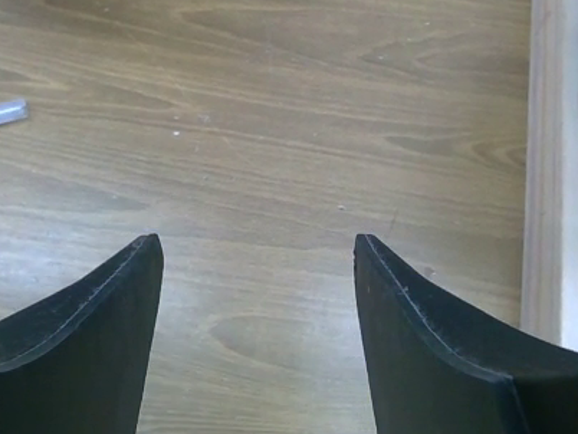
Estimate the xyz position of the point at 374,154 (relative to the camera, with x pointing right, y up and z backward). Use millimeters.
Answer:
(57, 42, -375)

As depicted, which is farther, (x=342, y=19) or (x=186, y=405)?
(x=342, y=19)

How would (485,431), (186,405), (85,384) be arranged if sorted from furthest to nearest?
(186,405)
(85,384)
(485,431)

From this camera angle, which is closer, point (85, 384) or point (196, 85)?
point (85, 384)

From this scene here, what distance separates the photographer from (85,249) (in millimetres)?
356

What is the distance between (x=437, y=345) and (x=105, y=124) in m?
0.341

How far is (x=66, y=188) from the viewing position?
0.366m

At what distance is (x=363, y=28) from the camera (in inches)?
15.70

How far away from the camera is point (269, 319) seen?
0.347m

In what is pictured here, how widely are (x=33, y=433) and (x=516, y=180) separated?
353mm

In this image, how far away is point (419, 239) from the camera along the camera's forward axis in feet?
1.184

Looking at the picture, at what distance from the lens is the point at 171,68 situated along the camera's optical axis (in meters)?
0.389

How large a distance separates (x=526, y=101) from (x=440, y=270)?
136mm

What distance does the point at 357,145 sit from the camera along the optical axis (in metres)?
0.376

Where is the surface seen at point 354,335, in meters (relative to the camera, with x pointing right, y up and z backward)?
(0.039, -0.071, -0.346)

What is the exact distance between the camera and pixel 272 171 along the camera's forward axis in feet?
1.216

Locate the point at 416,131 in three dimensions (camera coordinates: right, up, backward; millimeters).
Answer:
(86, 58, -379)

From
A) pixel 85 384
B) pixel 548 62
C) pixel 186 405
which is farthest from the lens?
pixel 548 62

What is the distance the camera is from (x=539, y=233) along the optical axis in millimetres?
339

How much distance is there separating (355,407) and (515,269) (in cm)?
13.0

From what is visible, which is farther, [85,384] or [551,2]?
[551,2]

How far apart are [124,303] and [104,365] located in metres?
0.015

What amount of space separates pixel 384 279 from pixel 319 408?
24.3 cm
